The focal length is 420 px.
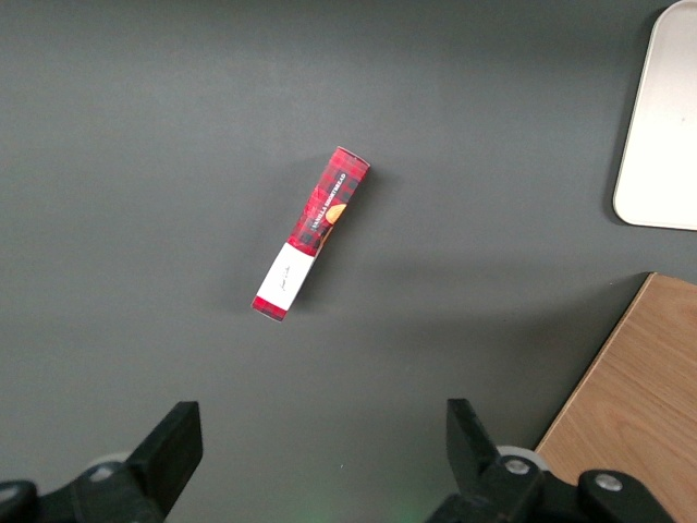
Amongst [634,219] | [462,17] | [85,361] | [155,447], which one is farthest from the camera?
[85,361]

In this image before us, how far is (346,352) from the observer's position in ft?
1.940

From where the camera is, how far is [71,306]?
57.0cm

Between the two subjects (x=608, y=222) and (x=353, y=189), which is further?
(x=608, y=222)

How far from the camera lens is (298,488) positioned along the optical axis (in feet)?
2.152

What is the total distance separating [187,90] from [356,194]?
0.785 ft

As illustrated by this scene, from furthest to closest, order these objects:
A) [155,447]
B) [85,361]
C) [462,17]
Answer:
[85,361] > [462,17] > [155,447]

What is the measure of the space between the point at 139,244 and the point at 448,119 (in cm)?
42.2

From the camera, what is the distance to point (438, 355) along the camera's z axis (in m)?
0.595

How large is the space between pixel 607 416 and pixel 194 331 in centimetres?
55.3

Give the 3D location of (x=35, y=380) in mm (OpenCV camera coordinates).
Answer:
(-451, 162, 599)

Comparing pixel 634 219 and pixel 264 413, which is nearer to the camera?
pixel 634 219

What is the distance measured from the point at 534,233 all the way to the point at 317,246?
28.2cm

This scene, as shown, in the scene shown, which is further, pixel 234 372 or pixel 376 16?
pixel 234 372

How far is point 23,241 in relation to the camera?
54.5 centimetres

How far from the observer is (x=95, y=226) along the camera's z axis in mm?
542

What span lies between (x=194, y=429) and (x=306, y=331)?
17.68 inches

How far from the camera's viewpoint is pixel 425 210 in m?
0.539

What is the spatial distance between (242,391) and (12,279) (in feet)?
1.112

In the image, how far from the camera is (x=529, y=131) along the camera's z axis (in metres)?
0.512

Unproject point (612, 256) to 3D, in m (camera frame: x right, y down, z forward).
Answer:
(0.346, -0.014, 0.556)

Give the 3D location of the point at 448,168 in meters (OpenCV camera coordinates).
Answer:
(0.120, -0.123, 0.524)

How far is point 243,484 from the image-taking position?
0.653 m
